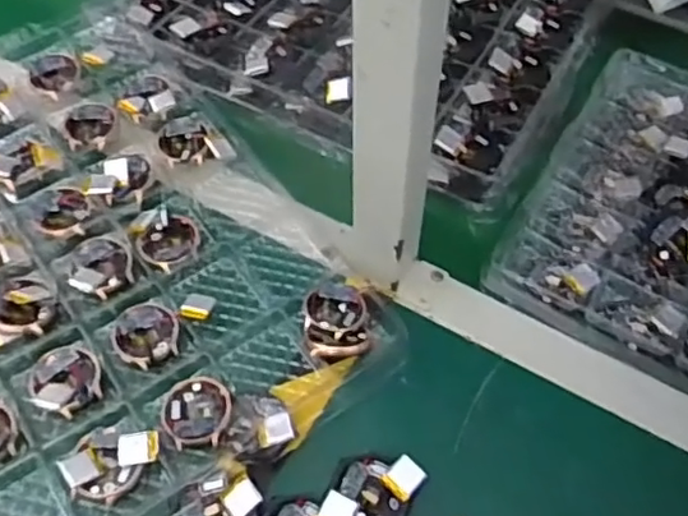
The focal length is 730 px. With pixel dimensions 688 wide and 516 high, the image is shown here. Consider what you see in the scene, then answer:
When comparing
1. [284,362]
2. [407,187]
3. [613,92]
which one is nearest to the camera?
[407,187]

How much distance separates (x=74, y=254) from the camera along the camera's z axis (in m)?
0.552

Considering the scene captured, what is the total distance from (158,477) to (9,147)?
0.307 m

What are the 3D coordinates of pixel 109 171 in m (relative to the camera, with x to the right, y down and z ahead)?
(-0.186, -0.069, 0.598)

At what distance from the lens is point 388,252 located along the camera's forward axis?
518 mm

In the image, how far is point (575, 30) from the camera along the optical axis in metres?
0.702

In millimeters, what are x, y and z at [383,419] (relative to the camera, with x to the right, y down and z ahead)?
(28, 111, 502)

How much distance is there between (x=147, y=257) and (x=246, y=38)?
25.1 cm

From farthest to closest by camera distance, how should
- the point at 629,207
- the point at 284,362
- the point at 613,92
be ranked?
the point at 613,92 → the point at 629,207 → the point at 284,362

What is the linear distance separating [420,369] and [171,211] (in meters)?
0.229

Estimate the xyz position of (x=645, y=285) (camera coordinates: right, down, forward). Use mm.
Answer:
(234, 21, 553)

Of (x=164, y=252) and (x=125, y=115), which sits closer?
(x=164, y=252)

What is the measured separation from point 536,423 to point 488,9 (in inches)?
16.60

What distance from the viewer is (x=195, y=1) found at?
730mm

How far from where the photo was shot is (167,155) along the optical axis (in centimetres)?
60.6

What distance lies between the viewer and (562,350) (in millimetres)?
523

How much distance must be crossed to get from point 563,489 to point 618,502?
36mm

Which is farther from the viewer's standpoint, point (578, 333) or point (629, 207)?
point (629, 207)

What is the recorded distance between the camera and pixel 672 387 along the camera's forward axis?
502mm

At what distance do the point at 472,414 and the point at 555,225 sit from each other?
0.592 feet

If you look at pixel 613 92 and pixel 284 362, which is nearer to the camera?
pixel 284 362

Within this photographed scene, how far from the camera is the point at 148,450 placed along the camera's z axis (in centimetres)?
46.5

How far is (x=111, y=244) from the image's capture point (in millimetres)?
558
